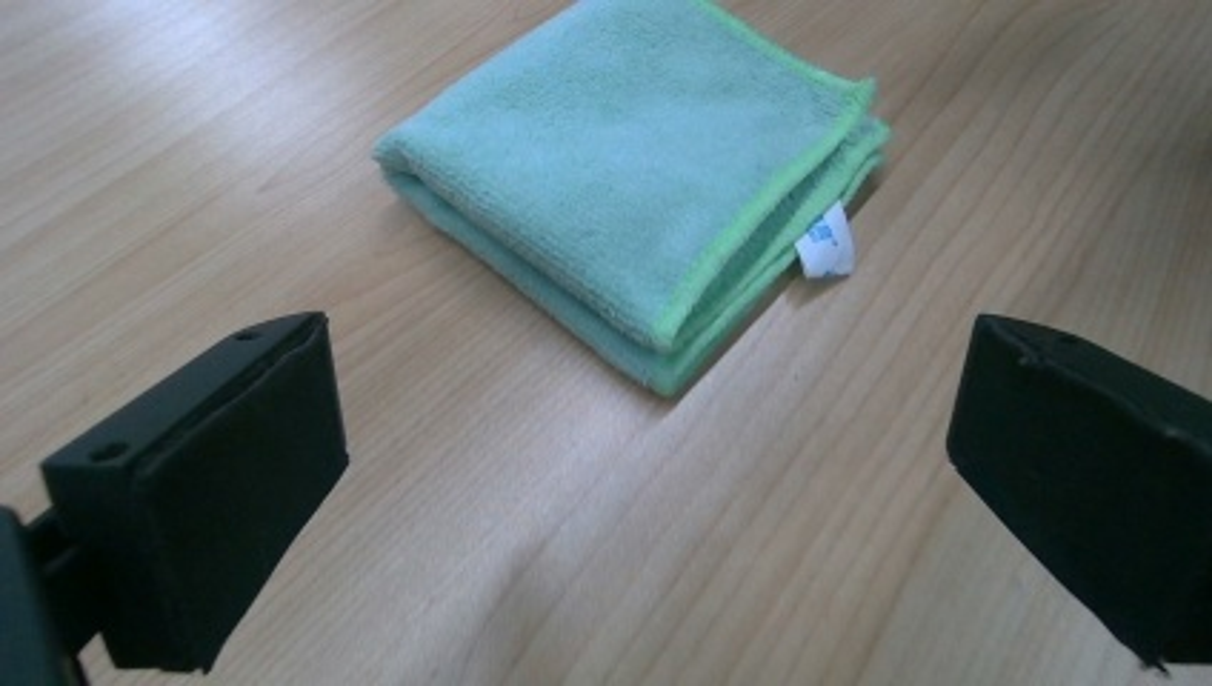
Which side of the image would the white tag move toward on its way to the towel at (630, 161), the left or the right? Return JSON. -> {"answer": "left"}
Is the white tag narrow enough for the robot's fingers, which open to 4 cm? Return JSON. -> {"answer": true}
